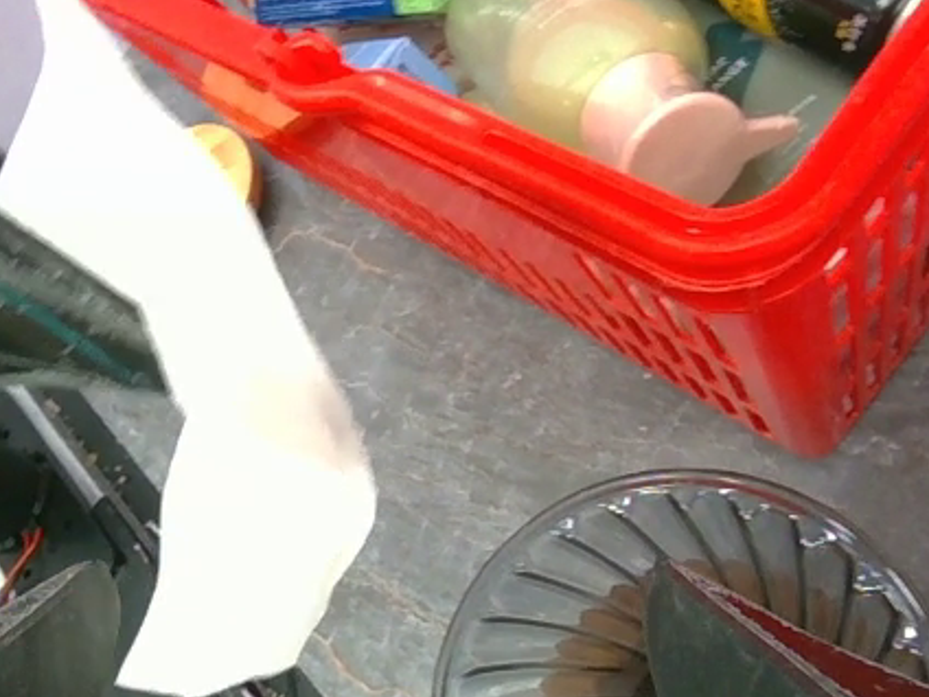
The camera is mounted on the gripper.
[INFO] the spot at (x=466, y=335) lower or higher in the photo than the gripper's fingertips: Higher
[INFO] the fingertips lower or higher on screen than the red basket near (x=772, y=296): Lower
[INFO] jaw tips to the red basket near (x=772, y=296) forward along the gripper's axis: 2.6 inches
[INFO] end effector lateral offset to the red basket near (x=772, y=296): Right by 3.1 inches
